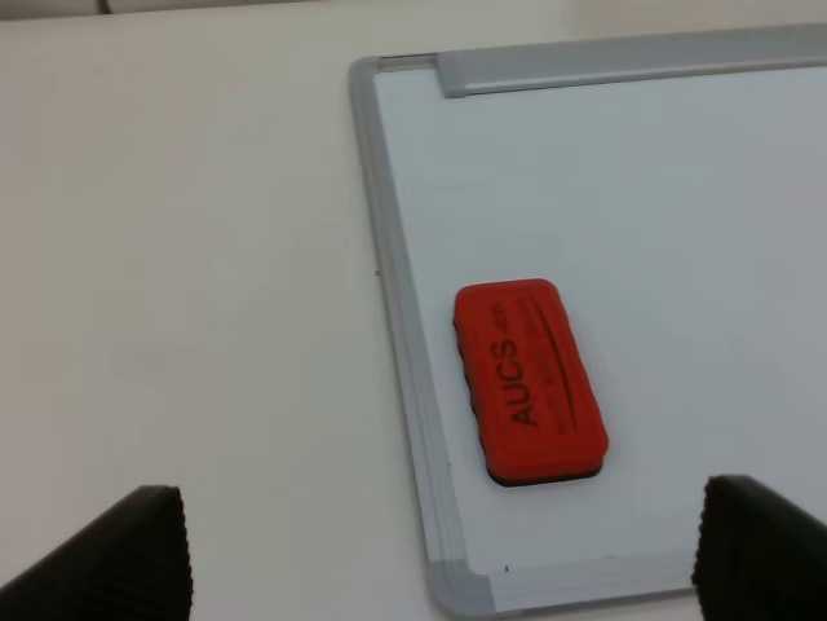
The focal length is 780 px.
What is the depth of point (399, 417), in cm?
41.4
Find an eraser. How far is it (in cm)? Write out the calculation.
Position in the image: (530, 383)
Edge pixels: (507, 282), (554, 481)
Size in pixels = sqrt((554 - 507)^2 + (481 - 282)^2) = 204 px
True size ≈ 11.2 cm
Distance from the camera = focal length * true size / size in pixels = 780 * 11.2 / 204 = 42.8 cm
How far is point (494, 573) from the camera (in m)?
0.358
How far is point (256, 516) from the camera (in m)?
0.375
